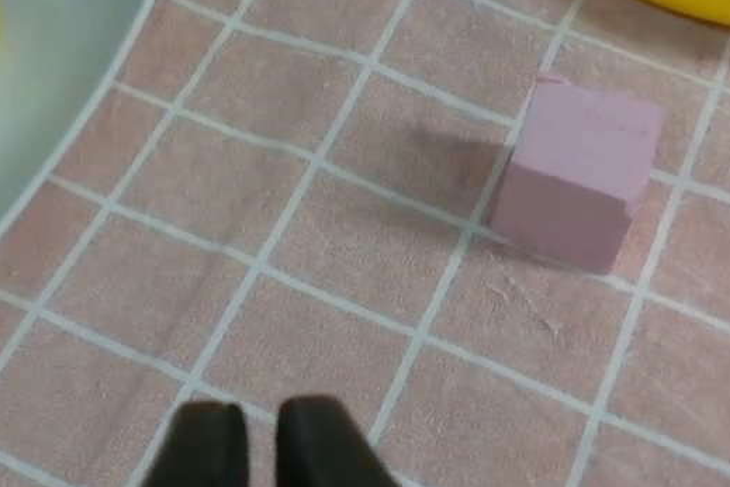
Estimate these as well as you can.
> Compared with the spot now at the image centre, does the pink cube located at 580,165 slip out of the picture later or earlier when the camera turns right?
later
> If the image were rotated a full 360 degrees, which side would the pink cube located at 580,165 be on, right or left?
right
